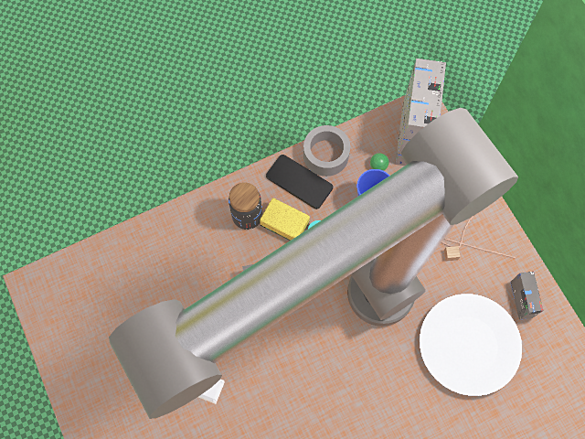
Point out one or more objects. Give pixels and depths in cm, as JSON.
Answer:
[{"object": "box", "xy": [420, 101], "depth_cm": 154.4}, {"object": "jar", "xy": [245, 206], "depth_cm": 155.1}]

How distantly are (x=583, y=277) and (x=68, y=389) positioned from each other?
55.11 inches

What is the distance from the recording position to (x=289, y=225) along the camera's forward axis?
162.7cm

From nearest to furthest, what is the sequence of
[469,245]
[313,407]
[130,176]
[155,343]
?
[155,343], [313,407], [469,245], [130,176]

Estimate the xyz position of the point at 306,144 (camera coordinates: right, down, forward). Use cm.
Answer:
(3.2, -16.8, 168.0)

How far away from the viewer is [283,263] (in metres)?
0.982

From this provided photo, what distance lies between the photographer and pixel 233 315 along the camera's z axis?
0.973 metres

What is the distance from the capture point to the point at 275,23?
266.7 centimetres

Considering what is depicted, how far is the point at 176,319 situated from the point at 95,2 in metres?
2.013

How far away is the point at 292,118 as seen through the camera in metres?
2.539

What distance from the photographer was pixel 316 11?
2684 millimetres

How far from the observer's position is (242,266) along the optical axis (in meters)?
1.589

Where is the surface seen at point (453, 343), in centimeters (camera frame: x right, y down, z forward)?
(34.1, 26.2, 157.4)

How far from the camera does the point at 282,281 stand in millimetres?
976

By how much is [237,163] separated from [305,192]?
837 mm

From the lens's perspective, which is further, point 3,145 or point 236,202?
point 3,145

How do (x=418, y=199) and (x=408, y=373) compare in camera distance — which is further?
(x=408, y=373)

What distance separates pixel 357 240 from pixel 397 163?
0.760 metres
